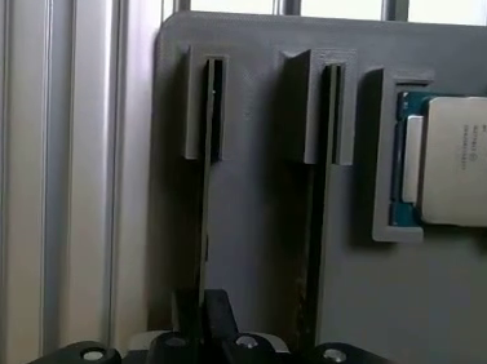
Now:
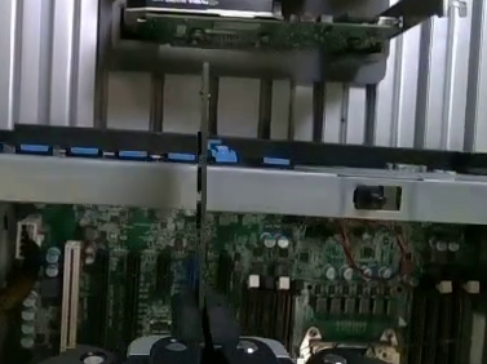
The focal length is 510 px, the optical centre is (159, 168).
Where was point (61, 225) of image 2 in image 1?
out of view
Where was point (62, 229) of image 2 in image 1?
out of view
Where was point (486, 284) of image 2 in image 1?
out of view
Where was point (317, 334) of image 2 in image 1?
out of view
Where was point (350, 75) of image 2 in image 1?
out of view
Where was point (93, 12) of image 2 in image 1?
out of view
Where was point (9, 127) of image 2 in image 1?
out of view
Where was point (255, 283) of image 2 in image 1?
out of view
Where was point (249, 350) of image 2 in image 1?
on the gripper
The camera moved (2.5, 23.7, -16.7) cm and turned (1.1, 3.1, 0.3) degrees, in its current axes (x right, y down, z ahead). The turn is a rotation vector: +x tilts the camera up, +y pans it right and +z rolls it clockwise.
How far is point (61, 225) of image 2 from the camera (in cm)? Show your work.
In image 1: out of view, so can't triangulate
Depth by eye ≈ 34.6 cm
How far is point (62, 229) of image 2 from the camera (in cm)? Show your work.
In image 1: out of view, so can't triangulate
Depth by eye ≈ 34.6 cm
